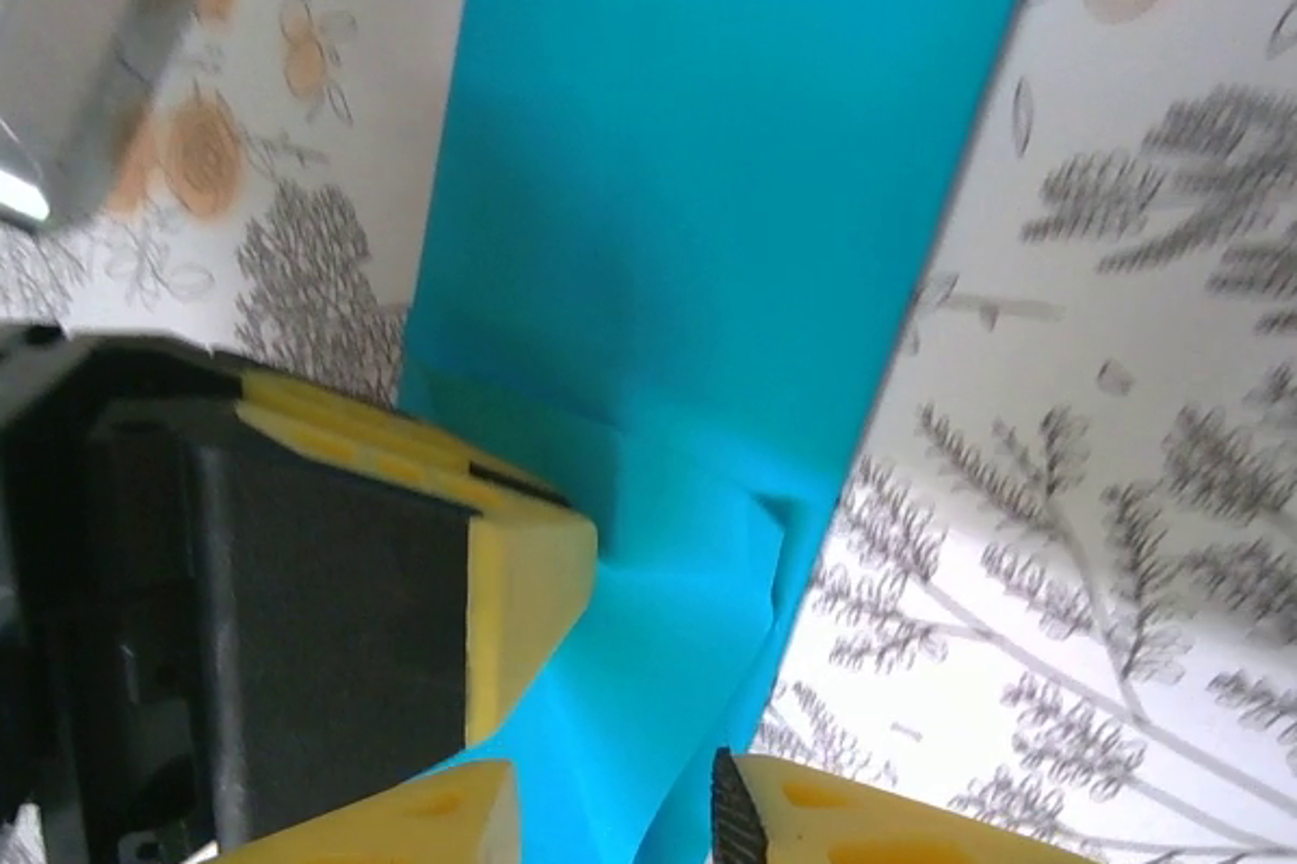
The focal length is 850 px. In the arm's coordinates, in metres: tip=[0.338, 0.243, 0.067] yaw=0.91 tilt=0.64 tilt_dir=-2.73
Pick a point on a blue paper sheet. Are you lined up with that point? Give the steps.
Blue paper sheet: pixel (702, 148)
Going straight down, the gripper lands at: (800, 643)
Offset right in the picture ≈ -0.016 m
Offset up in the picture ≈ 0.080 m
Picture right, in the arm's axes = (cos(yaw), sin(yaw)) = (cos(0.91), sin(0.91)) = (0.614, 0.790)
Picture up, in the arm's axes = (-sin(yaw), cos(yaw)) = (-0.790, 0.614)
Move = offset right × picture right + offset up × picture up = -0.016 × (0.614, 0.790) + 0.080 × (-0.790, 0.614) = (-0.073, 0.036) m
Goal = tip + move = (0.338, 0.243) + (-0.073, 0.036) = (0.265, 0.279) m
Length of the move = √((-0.073)² + 0.036²) = 0.081 m
Lined up (within 0.02 m)? 0.081 ≥ 0.02, so no
